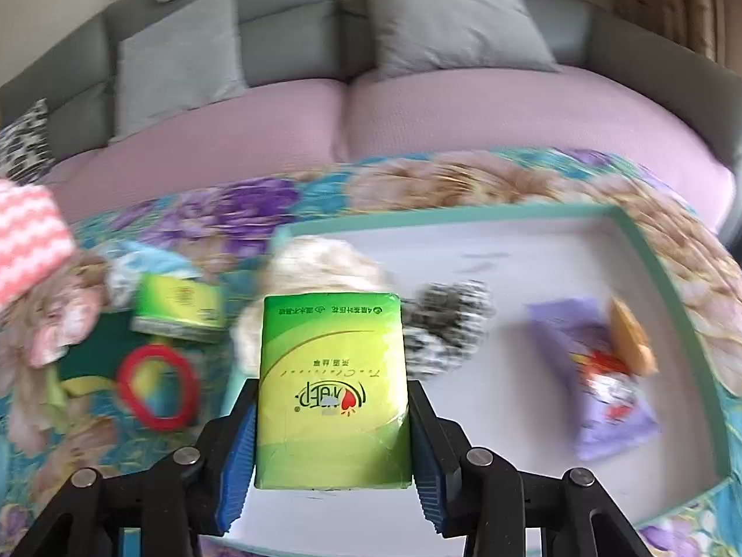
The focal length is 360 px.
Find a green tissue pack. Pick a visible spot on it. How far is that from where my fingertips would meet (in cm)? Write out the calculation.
Where the fingertips would meet: pixel (331, 393), depth ≈ 12.9 cm
Green tissue pack: pixel (333, 426), depth ≈ 9.6 cm
Forward = object depth - fingertip depth = 9.6 - 12.9 = -3.3 cm
Right of the fingertips ≈ 0.0 cm
Down from the fingertips ≈ 0.1 cm
Distance = √(forward² + right² + down²) = √((-3.3)² + 0.0² + 0.1²) = 3.3 cm
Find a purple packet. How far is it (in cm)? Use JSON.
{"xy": [614, 415], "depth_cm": 13.8}
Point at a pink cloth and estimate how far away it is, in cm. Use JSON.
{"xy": [446, 110], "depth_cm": 47.1}
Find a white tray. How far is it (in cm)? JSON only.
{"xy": [537, 252], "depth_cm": 24.3}
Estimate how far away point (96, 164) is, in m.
0.689
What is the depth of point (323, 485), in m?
0.090
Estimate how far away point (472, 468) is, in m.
0.074
